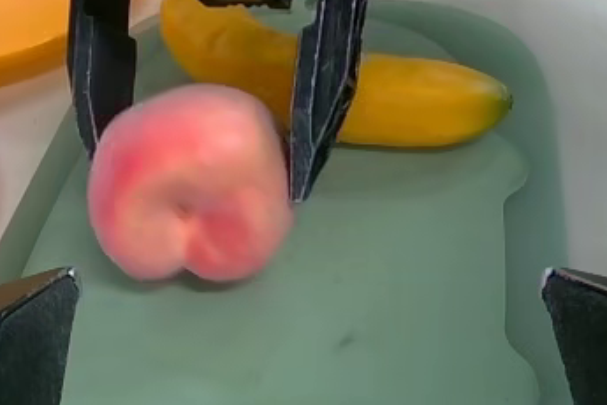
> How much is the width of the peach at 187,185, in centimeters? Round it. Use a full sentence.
The physical width of the peach at 187,185 comes out to 6cm.
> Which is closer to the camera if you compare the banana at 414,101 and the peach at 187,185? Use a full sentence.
Of the peach at 187,185 and the banana at 414,101, the one nearer the lens is the peach.
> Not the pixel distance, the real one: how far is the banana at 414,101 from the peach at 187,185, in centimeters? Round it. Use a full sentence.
Going straight from the banana at 414,101 to the peach at 187,185 covers 10cm.
